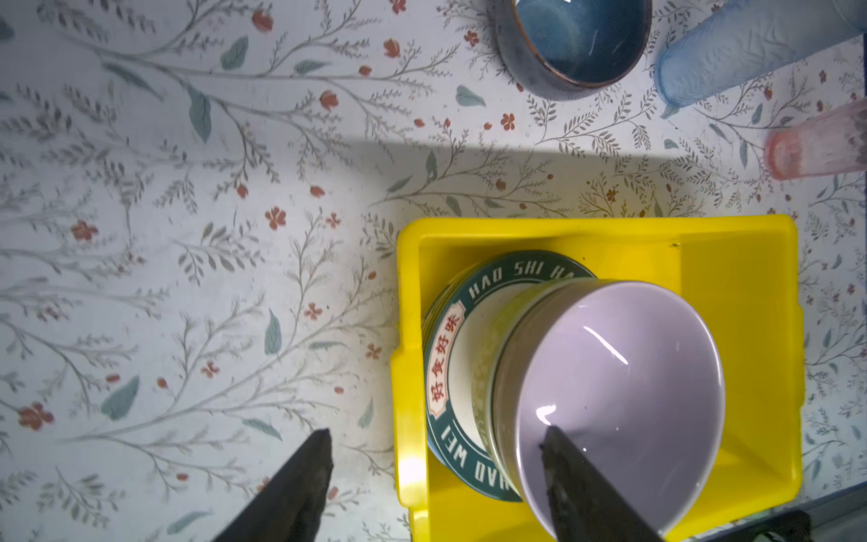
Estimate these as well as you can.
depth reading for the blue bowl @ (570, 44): 32 centimeters
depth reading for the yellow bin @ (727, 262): 32 centimeters
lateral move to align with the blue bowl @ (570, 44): 15 centimeters right
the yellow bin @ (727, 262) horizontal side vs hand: right
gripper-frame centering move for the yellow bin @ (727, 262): 31 centimeters right, then 5 centimeters down
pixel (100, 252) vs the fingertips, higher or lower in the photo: higher
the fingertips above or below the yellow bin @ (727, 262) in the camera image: below
